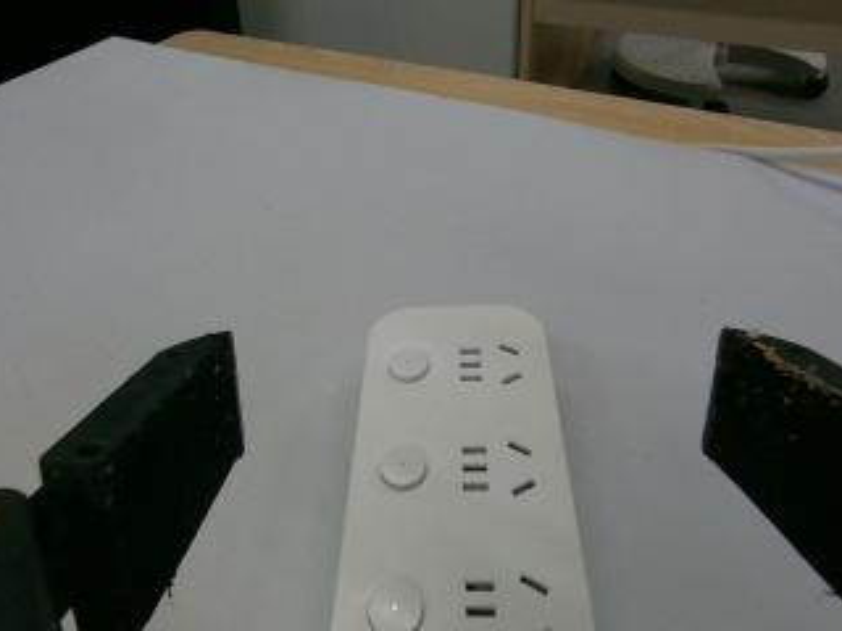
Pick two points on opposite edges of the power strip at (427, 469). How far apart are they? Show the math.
Physical size ≈ 6.5 cm
Endpoints: (353, 469), (567, 469)
Size in pixels = 567 − 353 = 214 px
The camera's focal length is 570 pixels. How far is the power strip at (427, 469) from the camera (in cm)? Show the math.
Depth = focal length × physical size ÷ size in pixels = 570 × 6.5 ÷ 214 = 17.3 cm
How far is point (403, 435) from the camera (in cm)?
18.5
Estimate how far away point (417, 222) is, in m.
0.319
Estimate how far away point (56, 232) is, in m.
0.338
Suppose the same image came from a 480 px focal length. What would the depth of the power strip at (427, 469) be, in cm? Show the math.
Depth = focal length × physical size ÷ size in pixels = 480 × 6.5 ÷ 214 = 14.6 cm
